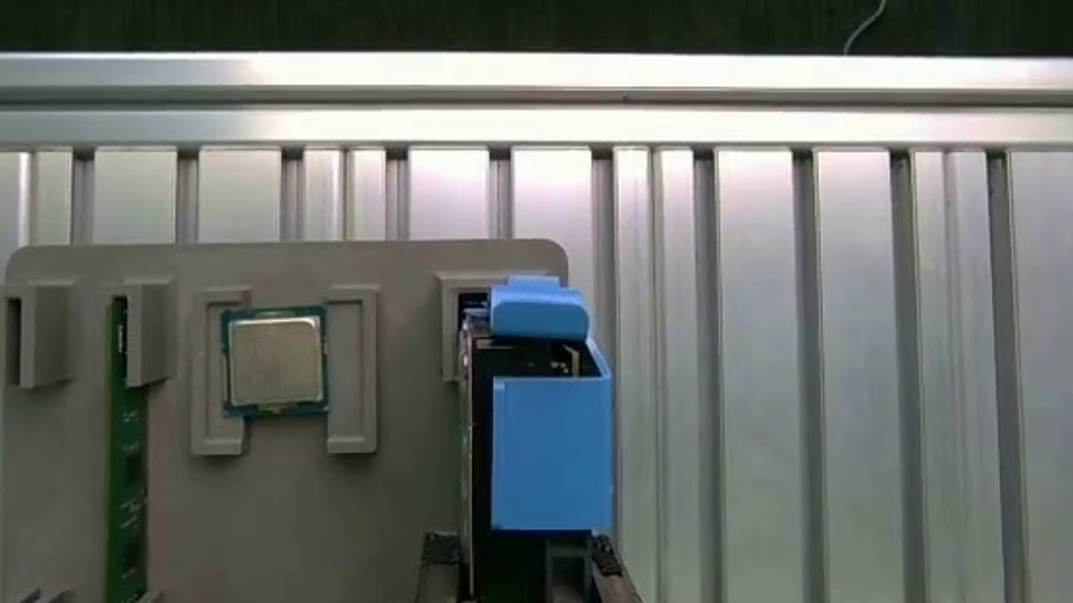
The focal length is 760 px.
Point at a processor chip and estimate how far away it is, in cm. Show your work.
Pixel: (270, 345)
Edges: (273, 308), (276, 412)
Apparent span = sqrt((276 - 273)^2 + (412 - 308)^2) = 104 px
Actual span: about 3.6 cm
Distance from the camera = focal length * actual span / apparent span = 760 * 3.6 / 104 = 26.3 cm
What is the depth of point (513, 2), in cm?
114.1
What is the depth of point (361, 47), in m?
1.130
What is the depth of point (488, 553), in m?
0.132
